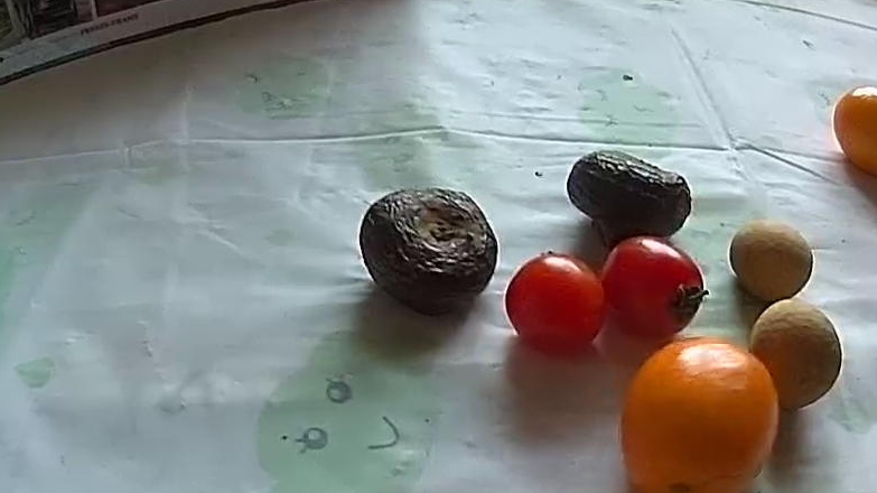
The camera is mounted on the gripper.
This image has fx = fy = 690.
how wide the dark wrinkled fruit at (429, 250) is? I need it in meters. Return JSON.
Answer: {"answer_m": 0.038}
